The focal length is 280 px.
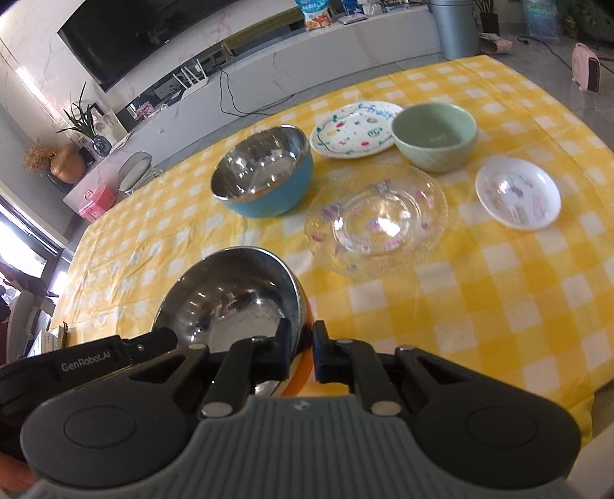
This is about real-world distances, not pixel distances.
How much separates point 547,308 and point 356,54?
1.65 meters

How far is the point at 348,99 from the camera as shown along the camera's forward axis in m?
0.45

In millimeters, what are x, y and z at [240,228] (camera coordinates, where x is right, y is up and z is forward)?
(-81, 39, 369)

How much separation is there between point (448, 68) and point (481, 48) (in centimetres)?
123.4

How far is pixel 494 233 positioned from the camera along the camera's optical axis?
226mm

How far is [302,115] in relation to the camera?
1.571ft

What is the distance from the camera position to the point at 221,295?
190 millimetres

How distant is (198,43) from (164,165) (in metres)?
0.86

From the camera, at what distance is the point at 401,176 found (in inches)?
11.70

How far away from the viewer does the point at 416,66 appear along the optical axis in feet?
4.03

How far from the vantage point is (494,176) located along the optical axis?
248 millimetres

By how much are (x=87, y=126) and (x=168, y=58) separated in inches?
32.83

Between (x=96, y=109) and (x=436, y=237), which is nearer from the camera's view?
(x=436, y=237)

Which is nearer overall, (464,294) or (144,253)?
(464,294)

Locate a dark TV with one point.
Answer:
(127, 34)

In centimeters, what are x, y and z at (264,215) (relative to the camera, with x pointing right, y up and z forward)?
(-4.3, 4.9, 32.3)

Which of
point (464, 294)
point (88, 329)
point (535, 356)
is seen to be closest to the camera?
point (535, 356)

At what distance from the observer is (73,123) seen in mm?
1486
